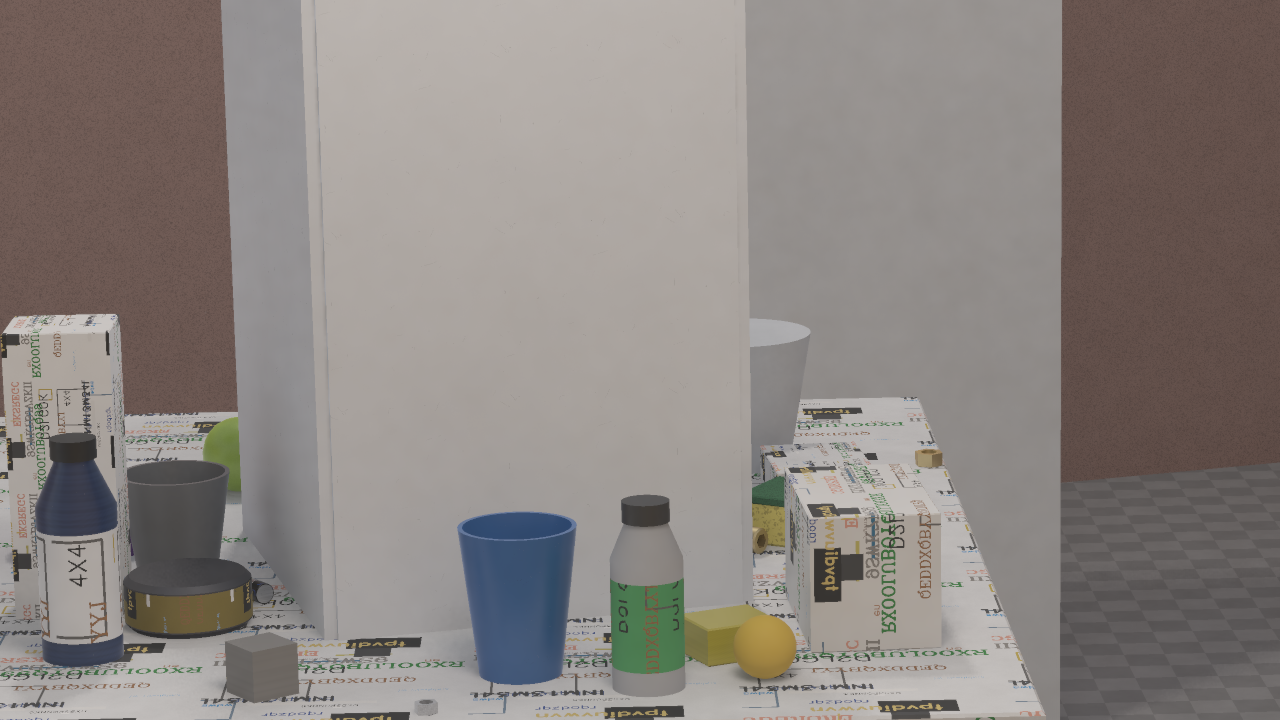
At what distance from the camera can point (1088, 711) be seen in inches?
189.43

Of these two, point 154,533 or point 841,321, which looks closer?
point 154,533

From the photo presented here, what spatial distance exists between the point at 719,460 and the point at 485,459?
0.160 m

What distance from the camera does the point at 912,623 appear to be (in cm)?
245.2

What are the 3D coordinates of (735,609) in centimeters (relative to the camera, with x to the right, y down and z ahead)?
(6.2, 16.1, 246.4)

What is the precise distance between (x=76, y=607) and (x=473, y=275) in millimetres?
332

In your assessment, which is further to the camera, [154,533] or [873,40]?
[873,40]

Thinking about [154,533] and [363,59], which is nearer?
[363,59]

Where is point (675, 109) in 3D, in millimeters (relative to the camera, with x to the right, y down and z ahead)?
(23, -163, 2495)

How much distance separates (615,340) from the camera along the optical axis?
251.4 cm

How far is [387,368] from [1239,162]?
3702 millimetres

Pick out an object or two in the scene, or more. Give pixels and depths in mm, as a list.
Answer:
- can (188,598): 2503 mm
- nut (426,707): 2332 mm

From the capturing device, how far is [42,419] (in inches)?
99.93

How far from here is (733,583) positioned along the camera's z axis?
2.569 metres

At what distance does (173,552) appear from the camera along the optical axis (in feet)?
8.618

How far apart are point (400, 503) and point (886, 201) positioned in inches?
84.08

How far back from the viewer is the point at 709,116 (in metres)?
2.502

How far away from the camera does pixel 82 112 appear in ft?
17.879
